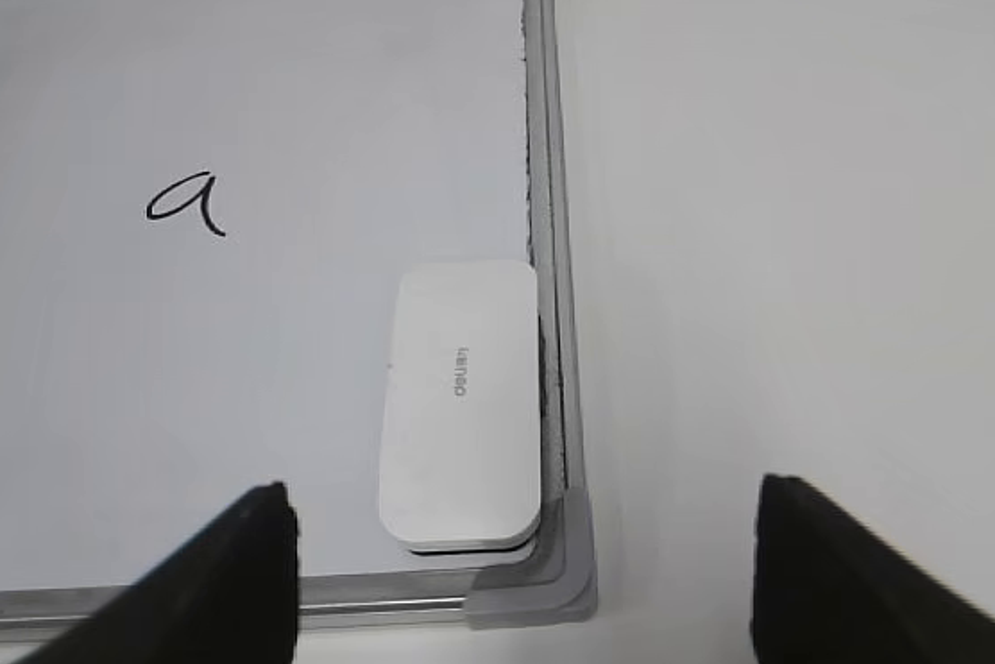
(1) Point to the board.
Solution: x=312, y=353
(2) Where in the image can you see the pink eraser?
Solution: not in this picture
